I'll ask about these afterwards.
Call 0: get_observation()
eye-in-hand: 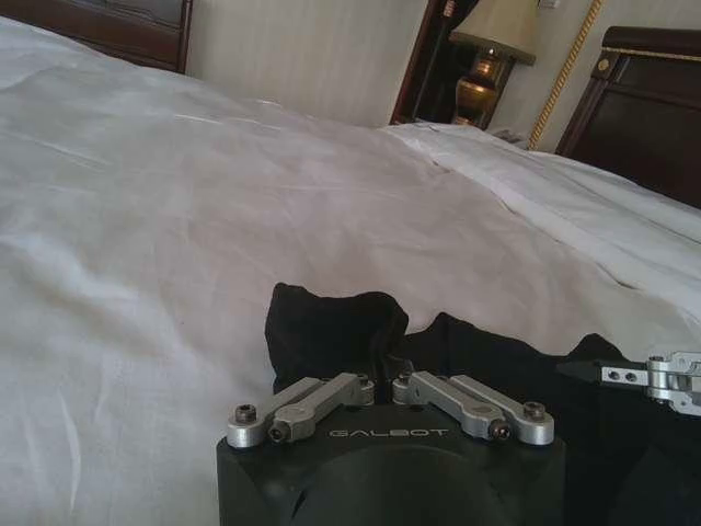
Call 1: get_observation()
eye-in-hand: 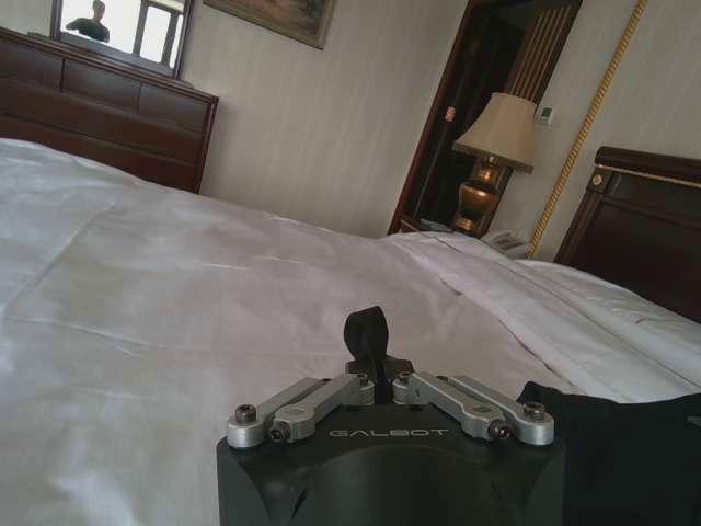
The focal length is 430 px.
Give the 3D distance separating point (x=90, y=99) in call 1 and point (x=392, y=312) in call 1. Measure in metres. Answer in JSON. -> {"answer_m": 2.286}
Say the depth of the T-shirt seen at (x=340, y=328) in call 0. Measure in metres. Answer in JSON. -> {"answer_m": 0.250}
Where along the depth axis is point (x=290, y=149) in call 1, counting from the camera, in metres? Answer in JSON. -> {"answer_m": 3.179}
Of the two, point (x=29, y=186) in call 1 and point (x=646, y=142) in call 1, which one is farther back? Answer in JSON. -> {"answer": "point (x=646, y=142) in call 1"}
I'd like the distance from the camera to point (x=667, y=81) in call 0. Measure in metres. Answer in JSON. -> {"answer_m": 1.543}
